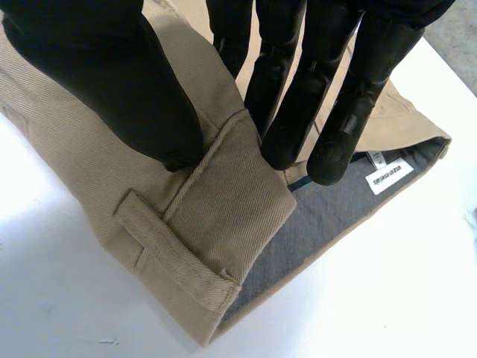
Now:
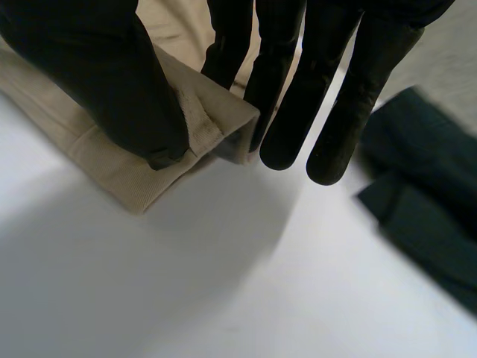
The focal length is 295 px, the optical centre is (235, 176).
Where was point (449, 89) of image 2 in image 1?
out of view
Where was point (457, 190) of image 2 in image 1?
out of view
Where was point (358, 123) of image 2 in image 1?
on the gripper
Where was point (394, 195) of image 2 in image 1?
out of view
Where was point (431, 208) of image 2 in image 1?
out of view
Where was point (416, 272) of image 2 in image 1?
out of view
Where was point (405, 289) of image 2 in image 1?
out of view
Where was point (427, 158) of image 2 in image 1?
out of view
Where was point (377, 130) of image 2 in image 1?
out of view
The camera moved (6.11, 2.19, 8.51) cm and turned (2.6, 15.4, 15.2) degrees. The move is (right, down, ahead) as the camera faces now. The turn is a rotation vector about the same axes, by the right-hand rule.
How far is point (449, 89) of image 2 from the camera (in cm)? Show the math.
Same point in image 1: out of view, so can't triangulate
Depth ≈ 51.8 cm
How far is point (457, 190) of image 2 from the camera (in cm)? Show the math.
Same point in image 1: out of view, so can't triangulate
Depth ≈ 20.2 cm
